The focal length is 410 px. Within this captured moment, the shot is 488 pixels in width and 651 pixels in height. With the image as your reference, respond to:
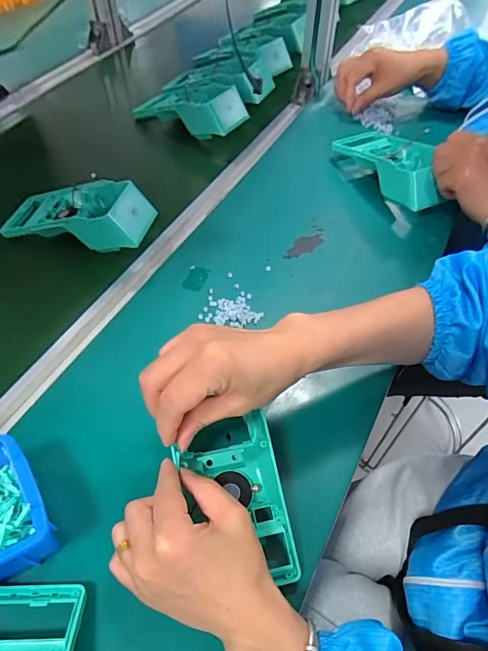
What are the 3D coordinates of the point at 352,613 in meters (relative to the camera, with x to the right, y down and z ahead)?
(0.114, 0.300, 0.354)

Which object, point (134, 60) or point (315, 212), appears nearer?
point (315, 212)

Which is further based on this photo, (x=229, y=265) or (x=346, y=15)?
(x=346, y=15)

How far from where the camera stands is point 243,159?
2.354 feet

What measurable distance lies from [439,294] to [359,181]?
1.204 ft

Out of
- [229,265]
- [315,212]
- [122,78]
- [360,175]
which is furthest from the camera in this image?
[122,78]

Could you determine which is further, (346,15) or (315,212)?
(346,15)

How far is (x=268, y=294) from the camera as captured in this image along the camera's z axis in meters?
0.498

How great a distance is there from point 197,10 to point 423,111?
70.1 centimetres

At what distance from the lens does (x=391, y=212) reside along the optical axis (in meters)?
0.629

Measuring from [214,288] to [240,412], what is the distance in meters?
0.224

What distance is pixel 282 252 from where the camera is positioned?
55.1 centimetres

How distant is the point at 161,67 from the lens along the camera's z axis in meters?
1.045

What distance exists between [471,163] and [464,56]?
345 millimetres

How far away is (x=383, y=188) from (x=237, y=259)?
25.1cm

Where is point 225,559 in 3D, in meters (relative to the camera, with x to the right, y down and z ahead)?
(-0.012, 0.153, 0.231)

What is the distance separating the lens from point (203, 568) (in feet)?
0.724

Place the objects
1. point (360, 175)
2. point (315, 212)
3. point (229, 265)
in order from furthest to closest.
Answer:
point (360, 175) > point (315, 212) > point (229, 265)

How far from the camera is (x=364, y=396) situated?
40.8 cm

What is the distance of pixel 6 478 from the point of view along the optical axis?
0.281 m

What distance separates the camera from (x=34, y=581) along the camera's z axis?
26.8cm

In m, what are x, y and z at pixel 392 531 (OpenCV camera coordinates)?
(0.174, 0.243, 0.424)

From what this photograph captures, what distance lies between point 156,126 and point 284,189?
0.279 metres
